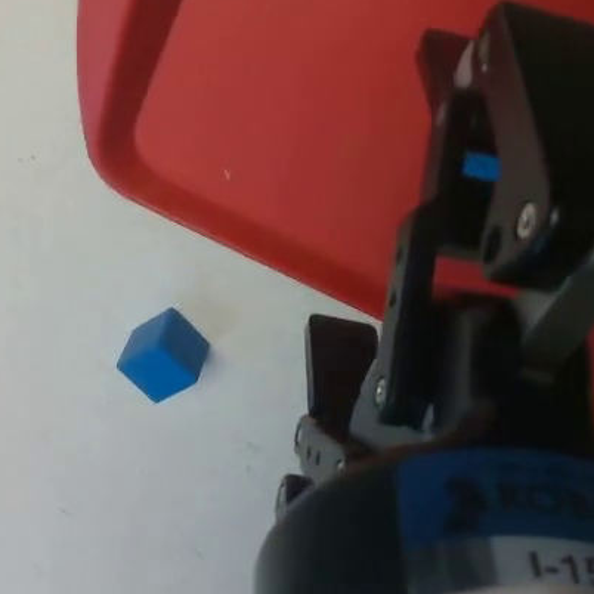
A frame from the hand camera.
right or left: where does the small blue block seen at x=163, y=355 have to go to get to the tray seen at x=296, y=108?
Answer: right
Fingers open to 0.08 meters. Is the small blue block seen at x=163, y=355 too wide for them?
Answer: no
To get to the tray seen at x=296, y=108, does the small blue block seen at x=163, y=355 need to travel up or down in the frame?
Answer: up
